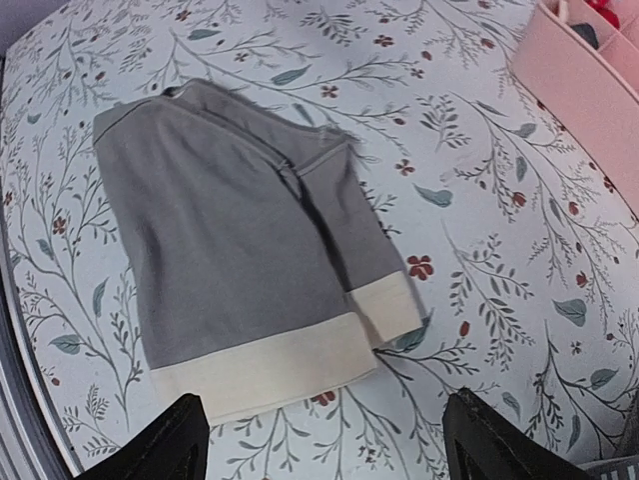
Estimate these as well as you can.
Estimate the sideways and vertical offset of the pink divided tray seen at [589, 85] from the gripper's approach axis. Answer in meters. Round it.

0.20 m right and 0.11 m up

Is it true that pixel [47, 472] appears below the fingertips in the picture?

yes

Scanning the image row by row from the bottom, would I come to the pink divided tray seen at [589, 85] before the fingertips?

no

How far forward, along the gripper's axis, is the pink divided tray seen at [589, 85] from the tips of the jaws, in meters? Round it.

0.15 m

